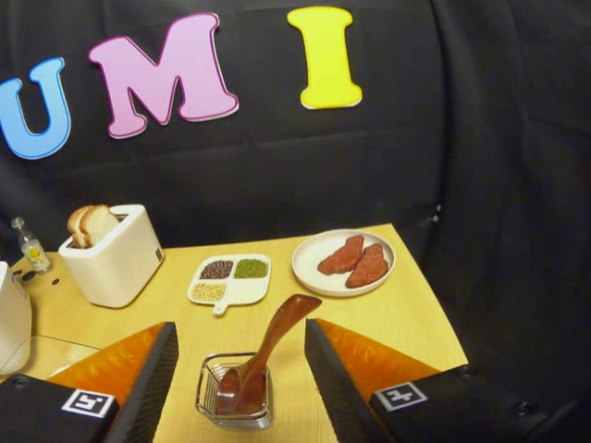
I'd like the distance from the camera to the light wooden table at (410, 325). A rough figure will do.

It's about 425mm away.

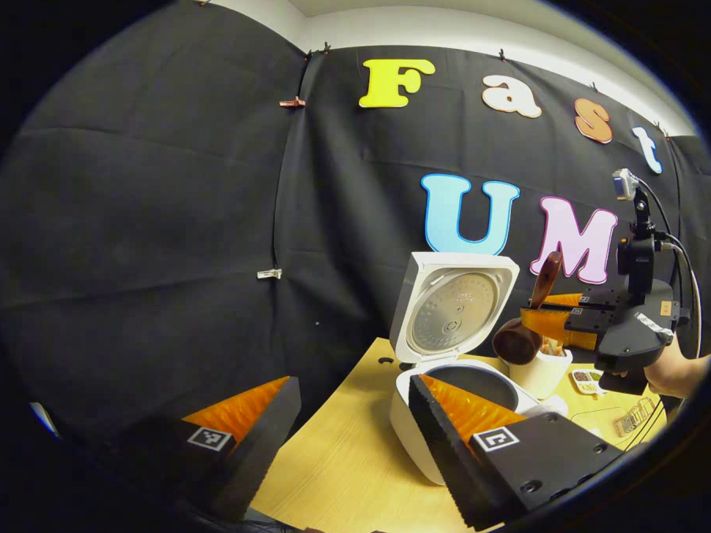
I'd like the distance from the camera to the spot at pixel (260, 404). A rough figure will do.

It's about 102mm away.

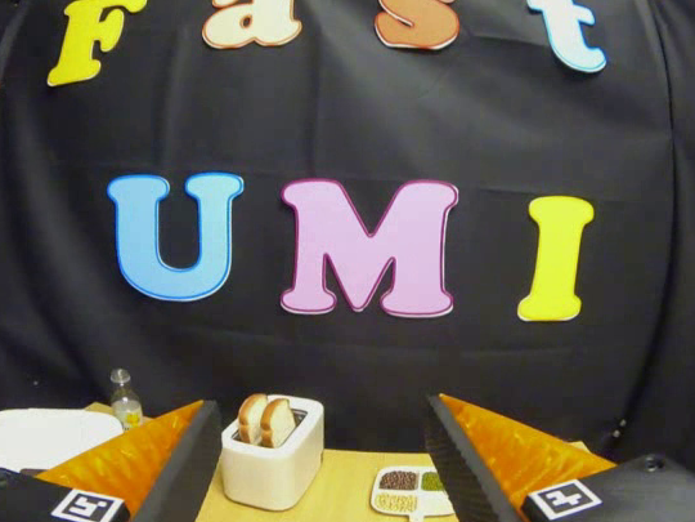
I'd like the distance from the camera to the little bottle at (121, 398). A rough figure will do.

It's about 693mm away.

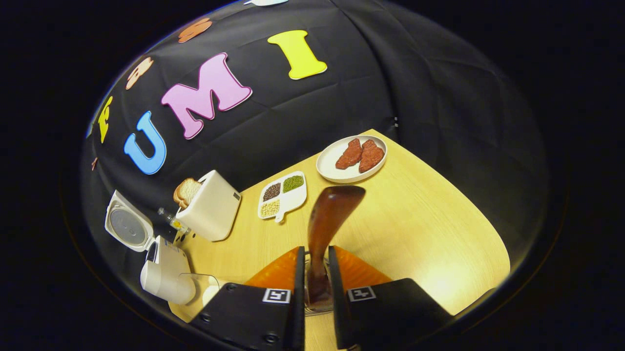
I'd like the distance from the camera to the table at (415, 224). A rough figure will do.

It's about 211mm away.

